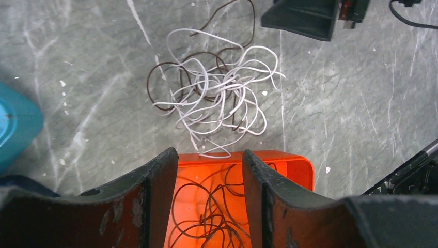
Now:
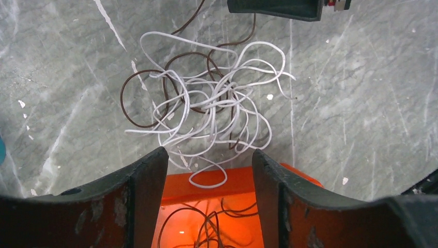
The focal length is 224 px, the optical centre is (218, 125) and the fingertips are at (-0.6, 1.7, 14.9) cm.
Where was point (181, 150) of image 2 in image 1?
[192, 130]
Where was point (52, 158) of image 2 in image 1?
[82, 132]
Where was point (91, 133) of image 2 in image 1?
[117, 112]
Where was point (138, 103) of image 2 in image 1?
[158, 90]
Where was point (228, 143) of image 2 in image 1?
[231, 127]
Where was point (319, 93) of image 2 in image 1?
[304, 93]
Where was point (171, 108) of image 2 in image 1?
[185, 96]
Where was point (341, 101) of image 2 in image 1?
[321, 100]
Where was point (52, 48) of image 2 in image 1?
[93, 40]
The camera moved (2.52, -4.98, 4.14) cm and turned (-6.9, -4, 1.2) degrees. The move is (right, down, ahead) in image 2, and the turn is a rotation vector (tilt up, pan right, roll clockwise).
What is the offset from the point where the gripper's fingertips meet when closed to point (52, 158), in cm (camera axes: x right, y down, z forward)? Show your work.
In image 1: (82, 132)
Lens distortion: small
With the camera's turn undone = (82, 132) rotated by (6.9, 4, -1.2) degrees = (102, 108)
Shift in x = 102 − 52 = 50 px
Pixels from centre = 102 − 218 = -116 px
Depth = (focal length × move right − pixels from centre × move ahead) / shift = (224 × 2.52 − (-116) × 4.14) / 50 = (564.48 − (-480.24)) / 50 = 1044.72 / 50 = 20.9 cm
Right of the camera ≈ -15.7 cm
Down from the camera ≈ 3.2 cm
Offset = (right, down, depth) − fingertips = (-15.7, 3.2, 20.9) − (-0.6, 1.7, 14.9) = (-15.1, 1.5, 6.0) cm
Is that point where the fingertips would close? no
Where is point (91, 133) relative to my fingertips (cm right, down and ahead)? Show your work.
In image 1: (117, 112)
Lens distortion: small
With the camera's turn undone = (117, 112) rotated by (6.9, 4, -1.2) degrees = (134, 87)
Shift in y = 87 − 133 = -46 px
Pixels from centre = 87 − 125 = -38 px
Depth = (focal length × move down − pixels from centre × move ahead) / shift = (224 × (-4.98) − (-38) × 4.14) / (-46) = (-1115.52 − (-157.32)) / (-46) = -958.2 / (-46) = 20.8 cm
Right of the camera ≈ -11.9 cm
Down from the camera ≈ 0.8 cm
Offset = (right, down, depth) − fingertips = (-11.9, 0.8, 20.8) − (-0.6, 1.7, 14.9) = (-11.3, -0.9, 5.9) cm
Is that point where the fingertips would close? no
